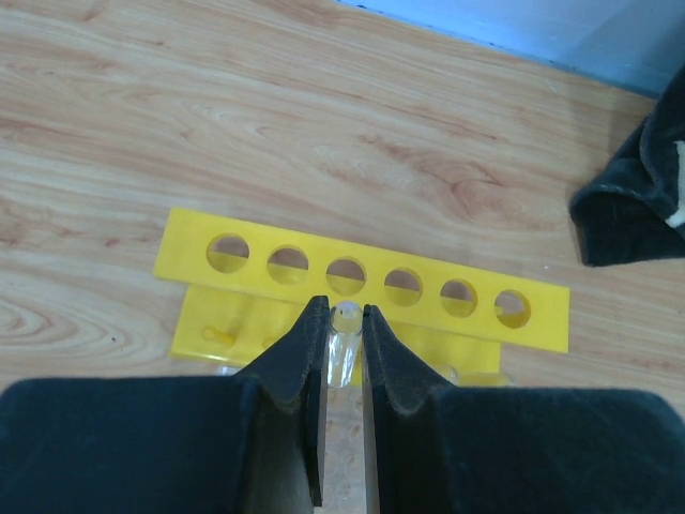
nearer of point (405, 376) and point (397, 59):
Point (405, 376)
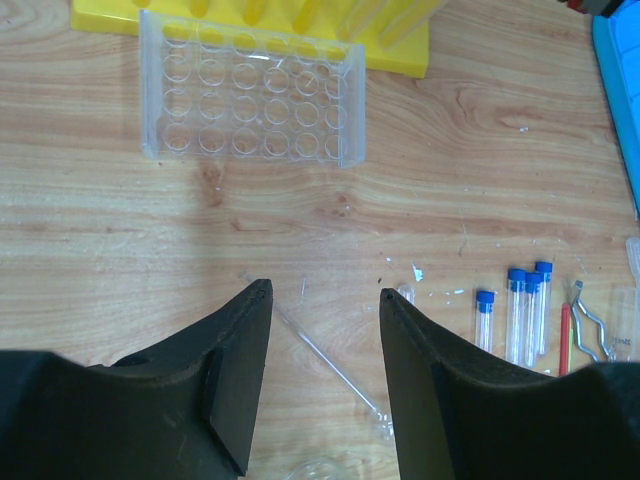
nearer of point (395, 399) and point (68, 183):
Point (395, 399)
